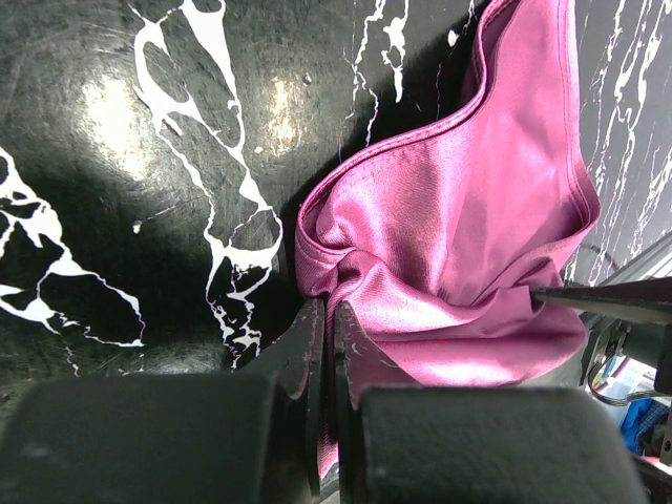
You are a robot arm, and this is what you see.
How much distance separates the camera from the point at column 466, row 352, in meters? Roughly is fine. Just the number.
0.19

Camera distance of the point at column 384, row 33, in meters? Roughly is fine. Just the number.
0.13

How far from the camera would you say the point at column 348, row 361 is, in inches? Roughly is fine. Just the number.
4

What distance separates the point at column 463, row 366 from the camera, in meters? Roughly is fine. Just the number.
0.19

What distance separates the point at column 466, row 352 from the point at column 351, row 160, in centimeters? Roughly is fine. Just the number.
11

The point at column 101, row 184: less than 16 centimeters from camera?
Yep.

